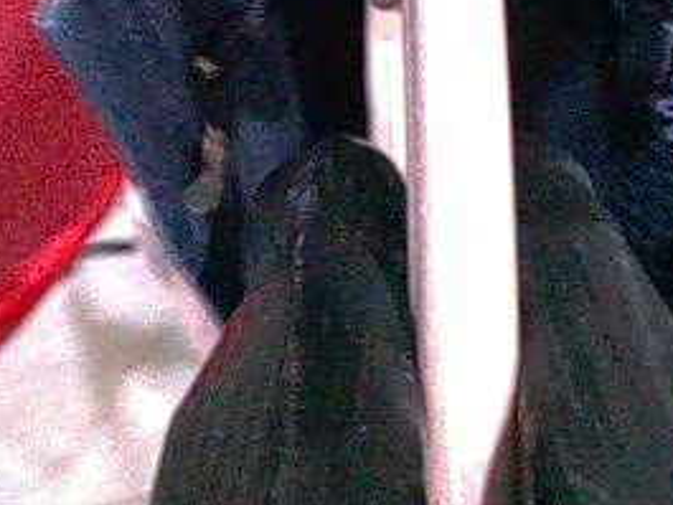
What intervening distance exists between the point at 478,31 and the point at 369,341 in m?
0.02

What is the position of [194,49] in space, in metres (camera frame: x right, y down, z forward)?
(-0.022, -0.031, 0.154)

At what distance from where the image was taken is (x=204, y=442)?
65mm

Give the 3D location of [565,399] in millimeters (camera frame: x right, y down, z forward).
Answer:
(14, 9, 64)

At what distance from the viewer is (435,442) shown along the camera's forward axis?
0.07 metres

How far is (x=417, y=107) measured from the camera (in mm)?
71

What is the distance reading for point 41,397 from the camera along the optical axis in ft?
3.45

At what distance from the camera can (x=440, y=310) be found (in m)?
0.07

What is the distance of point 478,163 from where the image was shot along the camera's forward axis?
69mm

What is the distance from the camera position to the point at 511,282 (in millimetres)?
68

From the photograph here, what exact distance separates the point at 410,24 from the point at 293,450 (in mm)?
31

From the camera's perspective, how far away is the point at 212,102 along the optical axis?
6.16 inches

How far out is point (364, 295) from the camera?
70 mm

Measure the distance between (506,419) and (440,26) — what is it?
0.03m

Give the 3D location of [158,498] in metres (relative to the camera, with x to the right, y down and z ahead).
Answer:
(-0.011, 0.015, 0.065)
